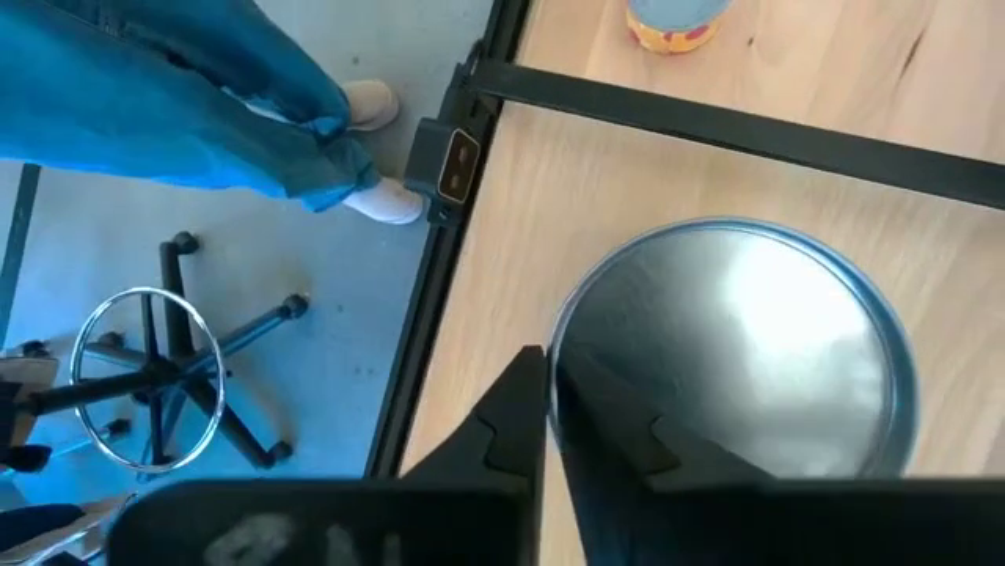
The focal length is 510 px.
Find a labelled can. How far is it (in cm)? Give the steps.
Location: (671, 24)
Opposite edges: (628, 26), (718, 26)
Apparent size = 718 - 628 = 90 px
Physical size ≈ 5.4 cm
Depth = focal length * physical size / apparent size = 510 * 5.4 / 90 = 30.6 cm
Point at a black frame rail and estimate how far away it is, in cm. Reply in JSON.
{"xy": [958, 178], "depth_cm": 14.6}
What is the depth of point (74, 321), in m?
1.474
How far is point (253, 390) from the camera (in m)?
1.327
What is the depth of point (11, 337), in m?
1.541
